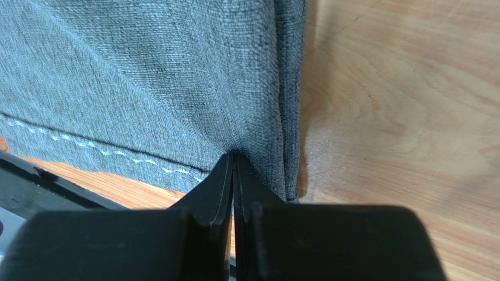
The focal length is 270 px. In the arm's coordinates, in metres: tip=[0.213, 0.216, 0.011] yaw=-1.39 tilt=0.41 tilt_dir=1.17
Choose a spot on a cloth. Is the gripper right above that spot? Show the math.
Cloth: pixel (134, 70)
Where the gripper would land: (235, 154)
Gap right in the picture ≈ -0.055 m
Gap up in the picture ≈ 0.043 m
Picture right, in the arm's axes = (cos(yaw), sin(yaw)) = (cos(-1.39), sin(-1.39)) = (0.180, -0.984)
Picture up, in the arm's axes = (-sin(yaw), cos(yaw)) = (0.984, 0.180)
Move = gap right × picture right + gap up × picture up = -0.055 × (0.180, -0.984) + 0.043 × (0.984, 0.180) = (0.032, 0.062) m
Goal = tip + move = (0.213, 0.216) + (0.032, 0.062) = (0.245, 0.278) m
Distance to move = √(0.032² + 0.062²) = 0.070 m
Lined up (within 0.02 m)? 0.070 ≥ 0.02, so no
